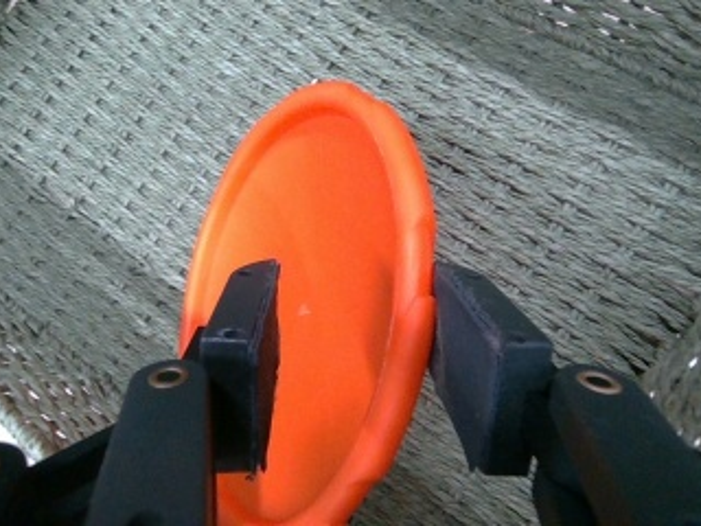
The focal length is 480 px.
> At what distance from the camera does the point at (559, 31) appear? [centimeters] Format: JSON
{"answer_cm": 21.7}
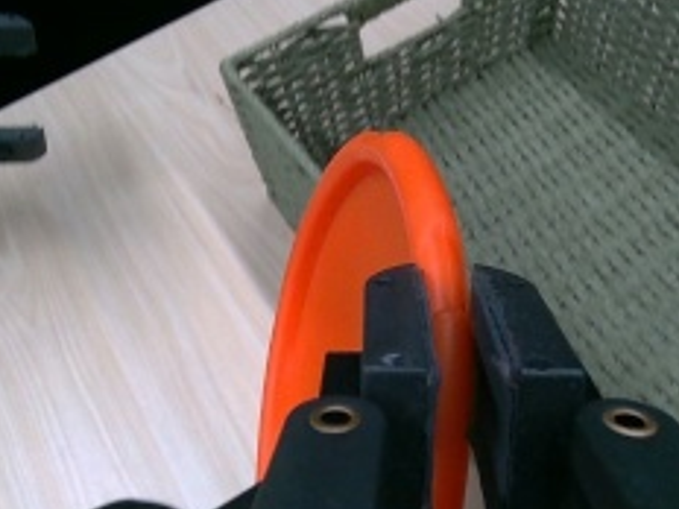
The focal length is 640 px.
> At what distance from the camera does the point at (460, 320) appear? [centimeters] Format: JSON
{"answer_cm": 9.2}
